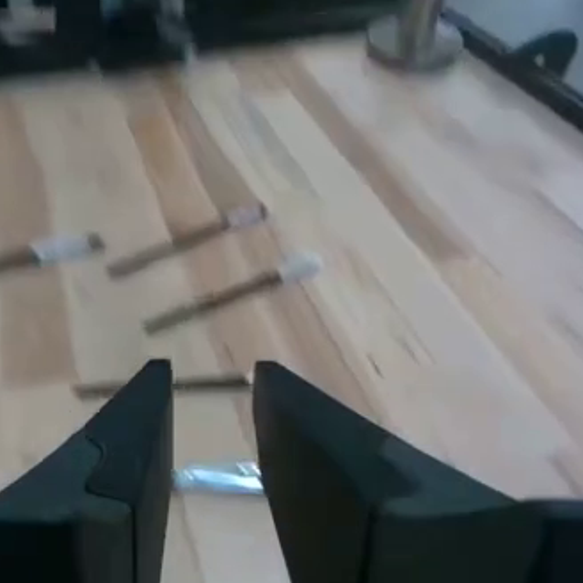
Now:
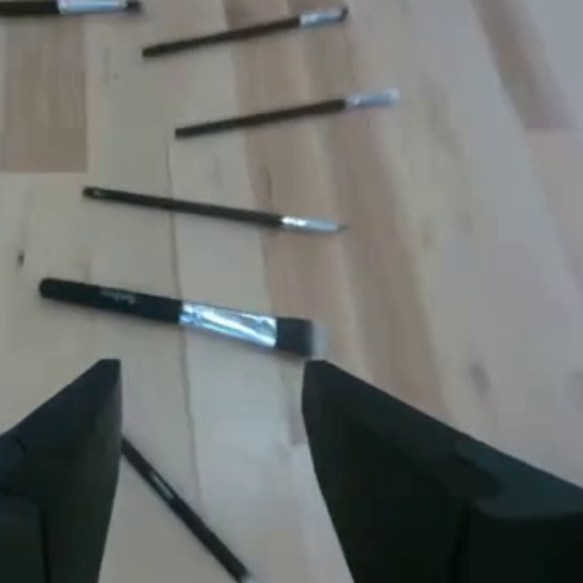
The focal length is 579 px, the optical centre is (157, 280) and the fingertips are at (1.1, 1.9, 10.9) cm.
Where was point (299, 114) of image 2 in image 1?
[245, 293]
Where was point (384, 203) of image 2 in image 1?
[332, 347]
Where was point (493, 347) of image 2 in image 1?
[461, 441]
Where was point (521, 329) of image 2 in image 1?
[481, 425]
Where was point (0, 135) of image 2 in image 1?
[1, 359]
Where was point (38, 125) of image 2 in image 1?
[31, 344]
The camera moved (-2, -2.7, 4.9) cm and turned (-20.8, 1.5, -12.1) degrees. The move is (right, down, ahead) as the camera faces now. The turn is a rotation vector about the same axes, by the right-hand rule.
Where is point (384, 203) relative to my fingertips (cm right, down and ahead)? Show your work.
In image 1: (332, 347)
Lens distortion: small
With the camera's turn undone = (332, 347) rotated by (20.8, -1.5, 12.1) degrees = (322, 170)
Parallax in x = 322 - 384 = -62 px
Pixels from centre = 322 - 157 = 165 px
Depth = (focal length × move right - pixels from centre × move ahead) / parallax = (579 × (-2) - 165 × 4.9) / (-62) = (-1158 - 808.5) / (-62) = -1966.5 / (-62) = 31.7 cm
Right of the camera = (x - centre x) × depth / focal length = (384 - 157) × 31.7 / 579 = 12.4 cm
Down from the camera = (y - centre y) × depth / focal length = (203 - 280) × 31.7 / 579 = -4.2 cm
From the fingertips = (right, down, depth) - fingertips = (12.4, -4.2, 31.7) - (1.1, 1.9, 10.9) = (11.3, -6.1, 20.8) cm
Would the fingertips close on that exact spot? no
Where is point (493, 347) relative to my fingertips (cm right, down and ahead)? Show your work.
In image 1: (461, 441)
Lens distortion: small
With the camera's turn undone = (461, 441) rotated by (20.8, -1.5, 12.1) degrees = (411, 282)
Parallax in x = 411 - 493 = -82 px
Pixels from centre = 411 - 157 = 254 px
Depth = (focal length × move right - pixels from centre × move ahead) / parallax = (579 × (-2) - 254 × 4.9) / (-82) = (-1158 - 1244.6) / (-82) = -2402.6 / (-82) = 29.3 cm
Right of the camera ≈ 17.2 cm
Down from the camera ≈ 3.4 cm
From the fingertips = (right, down, depth) - fingertips = (17.2, 3.4, 29.3) - (1.1, 1.9, 10.9) = (16.1, 1.5, 18.4) cm
Would the fingertips close on that exact spot? no
